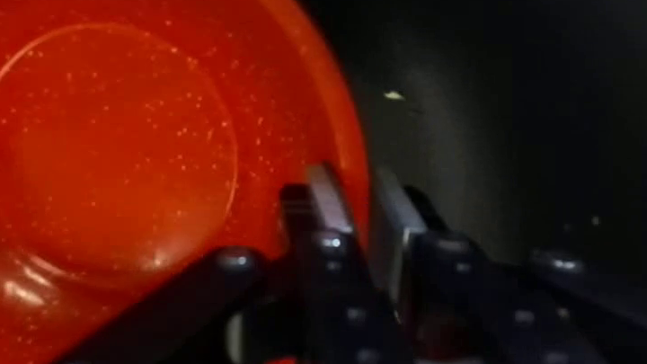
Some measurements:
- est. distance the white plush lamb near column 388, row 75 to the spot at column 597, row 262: No white plush lamb visible
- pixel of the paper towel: Not in frame
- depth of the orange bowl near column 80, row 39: 17.7 cm
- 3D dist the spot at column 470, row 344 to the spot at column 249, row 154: 9.6 cm
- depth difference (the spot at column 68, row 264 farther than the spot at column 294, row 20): 3.7 cm
